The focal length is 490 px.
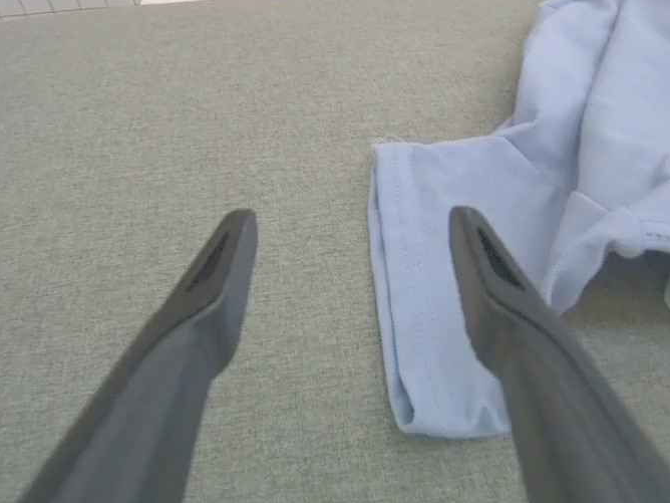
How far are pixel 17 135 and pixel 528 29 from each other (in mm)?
351

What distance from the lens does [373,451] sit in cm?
18.7

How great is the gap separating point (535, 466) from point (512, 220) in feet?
0.584

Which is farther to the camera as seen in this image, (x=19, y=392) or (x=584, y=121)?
(x=584, y=121)

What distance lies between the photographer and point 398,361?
19.5cm

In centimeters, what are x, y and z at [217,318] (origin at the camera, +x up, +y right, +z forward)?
(-1.1, -1.9, 8.2)

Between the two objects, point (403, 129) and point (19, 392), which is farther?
point (403, 129)

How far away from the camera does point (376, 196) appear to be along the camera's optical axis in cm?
24.2

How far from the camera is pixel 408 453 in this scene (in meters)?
0.187

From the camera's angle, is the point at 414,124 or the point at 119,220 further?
the point at 414,124

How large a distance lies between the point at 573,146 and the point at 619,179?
0.170 feet

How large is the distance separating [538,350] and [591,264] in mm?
100

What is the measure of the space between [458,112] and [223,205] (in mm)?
147

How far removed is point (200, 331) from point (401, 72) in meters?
0.270

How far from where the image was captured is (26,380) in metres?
0.201

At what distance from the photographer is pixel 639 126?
21.8 centimetres

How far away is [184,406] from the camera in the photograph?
0.241ft

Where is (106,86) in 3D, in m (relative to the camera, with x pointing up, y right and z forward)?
(0.109, -0.150, 0.310)

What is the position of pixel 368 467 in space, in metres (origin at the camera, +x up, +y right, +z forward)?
(-0.076, 0.012, 0.185)

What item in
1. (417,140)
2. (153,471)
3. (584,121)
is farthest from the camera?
(417,140)

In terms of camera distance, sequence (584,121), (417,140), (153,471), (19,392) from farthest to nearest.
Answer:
(417,140) → (584,121) → (19,392) → (153,471)

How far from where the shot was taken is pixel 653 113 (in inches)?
8.94

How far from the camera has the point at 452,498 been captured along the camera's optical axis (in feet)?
0.592
